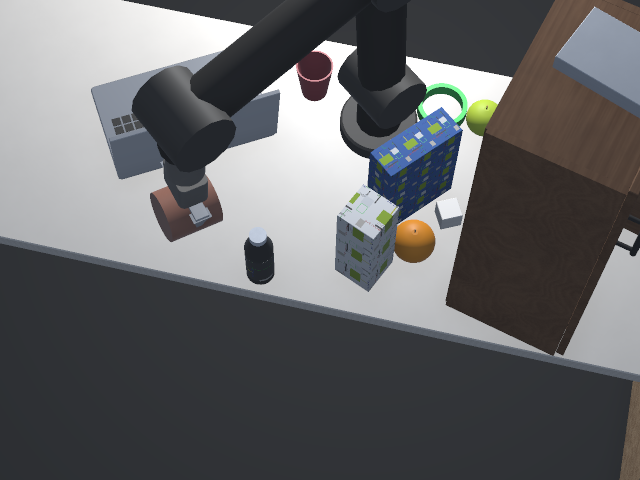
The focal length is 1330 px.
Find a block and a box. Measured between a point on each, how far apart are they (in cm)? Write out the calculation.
Block: at (448, 213), depth ≈ 235.1 cm
Box: at (416, 163), depth ≈ 221.6 cm
Offset in the image plane ≈ 10.5 cm
Depth offset = 235.1 - 221.6 = 13.5 cm
Distance = √(offset in the image plane² + depth offset²) = √(10.5² + 13.5²) = 17.1 cm
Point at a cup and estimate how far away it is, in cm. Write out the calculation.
Position in the image: (315, 75)
Opposite edges: (298, 75), (330, 75)
Span in pixels = 330 - 298 = 32 px
Actual span ≈ 6.0 cm
Depth = focal length · actual span / span in pixels = 1330 · 6.0 / 32 = 249.4 cm
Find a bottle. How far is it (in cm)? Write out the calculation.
Position in the image: (259, 257)
Opposite edges: (245, 256), (273, 255)
Span in pixels = √((273 - 245)² + (256 - 255)²) = 28 px
Actual span ≈ 4.7 cm
Depth = focal length · actual span / span in pixels = 1330 · 4.7 / 28 = 223.2 cm
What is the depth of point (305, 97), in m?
2.498
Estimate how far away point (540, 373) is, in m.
3.035
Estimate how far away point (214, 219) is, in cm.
220.3
